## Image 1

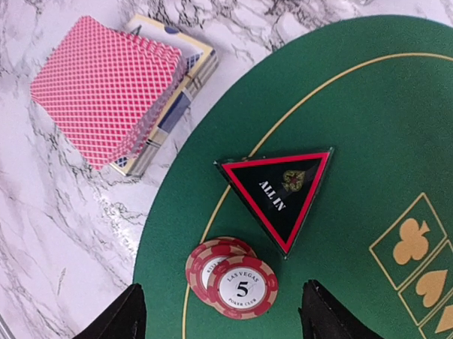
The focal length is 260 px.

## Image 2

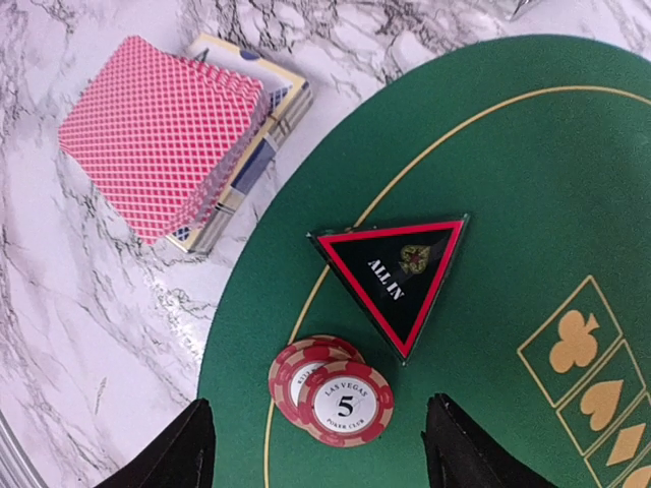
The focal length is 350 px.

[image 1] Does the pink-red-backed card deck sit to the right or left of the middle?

left

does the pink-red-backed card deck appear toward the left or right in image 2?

left

